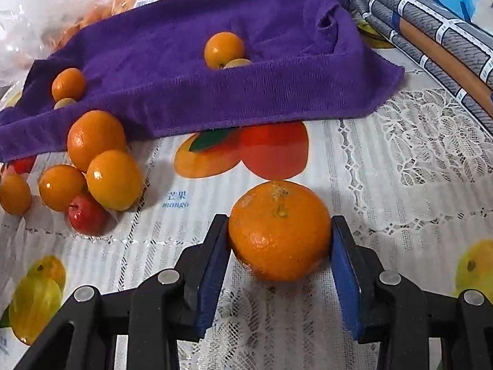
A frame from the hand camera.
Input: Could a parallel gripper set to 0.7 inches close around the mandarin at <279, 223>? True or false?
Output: False
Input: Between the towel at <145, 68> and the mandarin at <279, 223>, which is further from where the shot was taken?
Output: The towel
